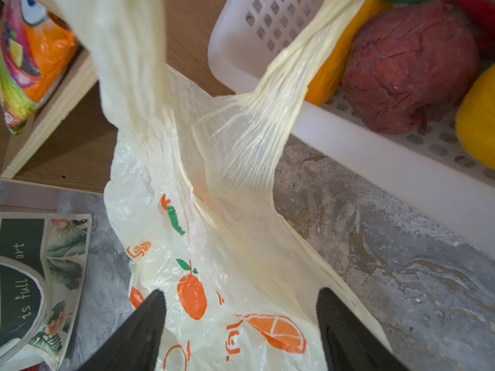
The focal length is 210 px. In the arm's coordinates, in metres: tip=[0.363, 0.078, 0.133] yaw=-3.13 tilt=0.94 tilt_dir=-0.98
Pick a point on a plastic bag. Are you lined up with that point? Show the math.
Plastic bag: at (36, 44)
Spot straight below the gripper: (317, 272)
Gap right in the picture ≈ -0.101 m
Gap up in the picture ≈ 0.137 m
Picture right, in the arm's axes = (cos(yaw), sin(yaw)) = (cos(-3.13), sin(-3.13)) = (-1.000, -0.012)
Picture up, in the arm's axes = (-sin(yaw), cos(yaw)) = (0.012, -1.000)
Move = gap right * picture right + gap up * picture up = -0.101 * (-1.000, -0.012) + 0.137 * (0.012, -1.000) = (0.103, -0.136) m
New position = tip + move = (0.363, 0.078) + (0.103, -0.136) = (0.466, -0.058) m
Distance to move = sqrt(0.103^2 + (-0.136)^2) = 0.171 m
Lined up (within 0.02 m)? 0.171 >= 0.02, so no
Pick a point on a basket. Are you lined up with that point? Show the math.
Basket: at (432, 179)
Spot straight below the gripper: (317, 272)
Gap right in the picture ≈ 0.077 m
Gap up in the picture ≈ 0.044 m
Picture right, in the arm's axes = (cos(yaw), sin(yaw)) = (cos(-3.13), sin(-3.13)) = (-1.000, -0.012)
Picture up, in the arm's axes = (-sin(yaw), cos(yaw)) = (0.012, -1.000)
Move = gap right * picture right + gap up * picture up = 0.077 * (-1.000, -0.012) + 0.044 * (0.012, -1.000) = (-0.076, -0.045) m
New position = tip + move = (0.363, 0.078) + (-0.076, -0.045) = (0.287, 0.033) m
Distance to move = sqrt((-0.076)^2 + (-0.045)^2) = 0.088 m
Lined up (within 0.02 m)? 0.088 >= 0.02, so no
